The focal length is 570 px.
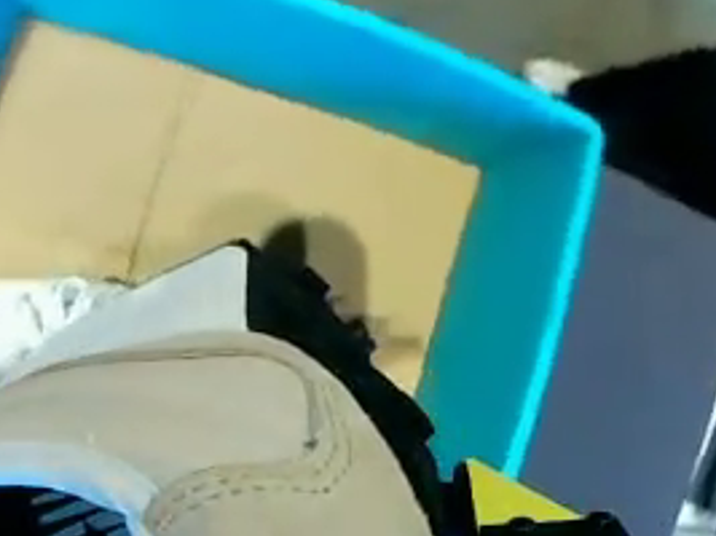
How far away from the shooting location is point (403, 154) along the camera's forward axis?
384mm

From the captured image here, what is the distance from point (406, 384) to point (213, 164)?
198mm

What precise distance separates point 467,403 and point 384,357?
0.09m

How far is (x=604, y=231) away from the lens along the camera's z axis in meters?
0.44

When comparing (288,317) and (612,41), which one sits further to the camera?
(612,41)

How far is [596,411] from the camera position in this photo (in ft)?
1.43

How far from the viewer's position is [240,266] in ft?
0.43

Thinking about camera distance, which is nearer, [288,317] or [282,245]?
[288,317]

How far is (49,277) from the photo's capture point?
1.087 ft

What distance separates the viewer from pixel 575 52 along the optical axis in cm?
129.8

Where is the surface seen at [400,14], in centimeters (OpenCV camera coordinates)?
(8.7, -57.6, 119.3)

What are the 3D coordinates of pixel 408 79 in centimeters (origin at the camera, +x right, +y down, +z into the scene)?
(2.5, -9.9, 28.3)

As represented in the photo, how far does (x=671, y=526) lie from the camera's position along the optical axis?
45.9 cm

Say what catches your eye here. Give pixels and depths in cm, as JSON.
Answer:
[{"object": "open shoebox", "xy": [202, 1], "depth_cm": 25.4}]

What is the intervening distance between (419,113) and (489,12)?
108.9 centimetres

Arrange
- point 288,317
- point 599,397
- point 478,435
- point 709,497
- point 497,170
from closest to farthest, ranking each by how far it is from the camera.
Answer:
point 288,317, point 478,435, point 497,170, point 599,397, point 709,497

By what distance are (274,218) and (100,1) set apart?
178 millimetres

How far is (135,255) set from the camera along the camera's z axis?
13.59 inches
